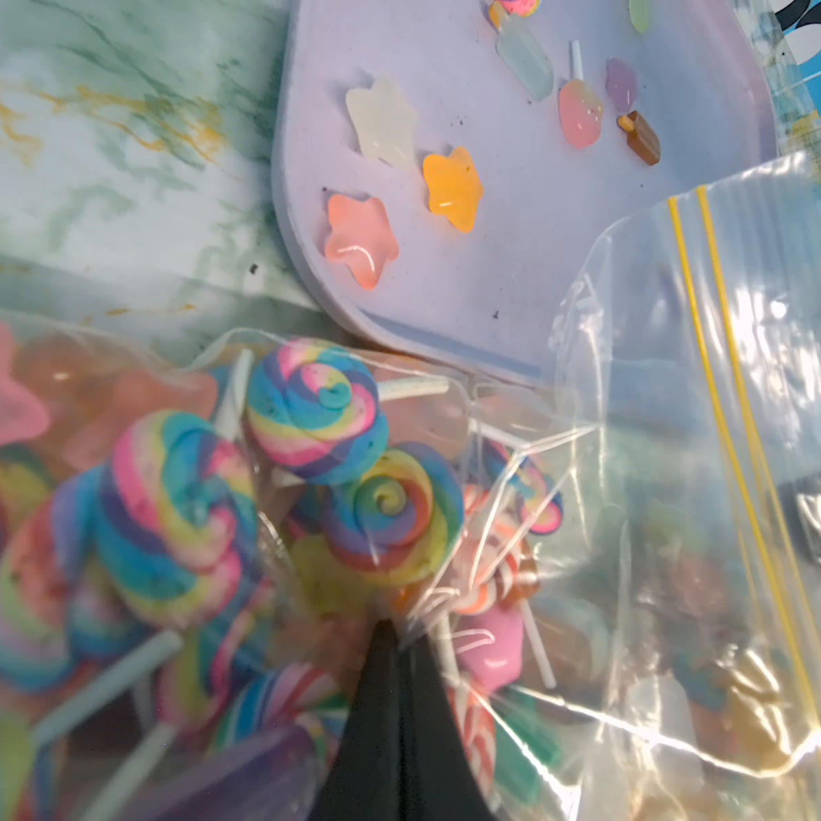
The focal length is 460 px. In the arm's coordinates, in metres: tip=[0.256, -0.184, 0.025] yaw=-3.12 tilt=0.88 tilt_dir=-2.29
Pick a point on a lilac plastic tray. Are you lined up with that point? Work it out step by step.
Lilac plastic tray: pixel (466, 297)
Where the gripper would land, going straight down: (352, 627)
Error right in the picture ≈ 0.039 m
Error up in the picture ≈ 0.080 m
Picture right, in the arm's axes = (cos(yaw), sin(yaw)) = (cos(-3.12), sin(-3.12)) = (-1.000, -0.022)
Picture up, in the arm's axes = (-sin(yaw), cos(yaw)) = (0.022, -1.000)
Move = error right × picture right + error up × picture up = 0.039 × (-1.000, -0.022) + 0.080 × (0.022, -1.000) = (-0.037, -0.081) m
Target = tip + move = (0.256, -0.184) + (-0.037, -0.081) = (0.219, -0.265) m
Length of the move = √((-0.037)² + (-0.081)²) = 0.089 m
Lined up (within 0.02 m)? 0.089 ≥ 0.02, so no
